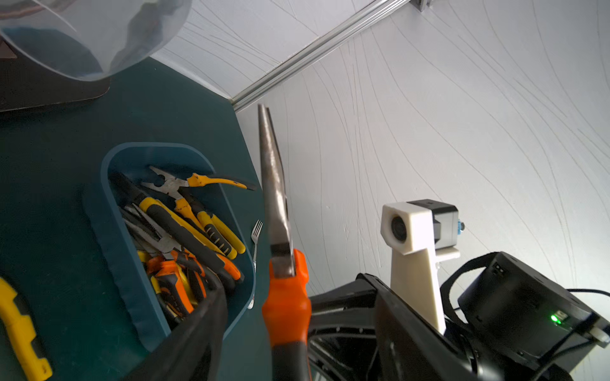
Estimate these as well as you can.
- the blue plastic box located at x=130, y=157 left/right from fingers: Left by 20.7 cm
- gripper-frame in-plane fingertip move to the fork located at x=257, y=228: Left by 10.6 cm / down by 23.3 cm
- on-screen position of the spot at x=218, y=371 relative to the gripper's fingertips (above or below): Below
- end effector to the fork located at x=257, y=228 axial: 35.4 cm
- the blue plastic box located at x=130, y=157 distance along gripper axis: 18.2 cm
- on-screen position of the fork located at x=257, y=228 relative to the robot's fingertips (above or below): Above
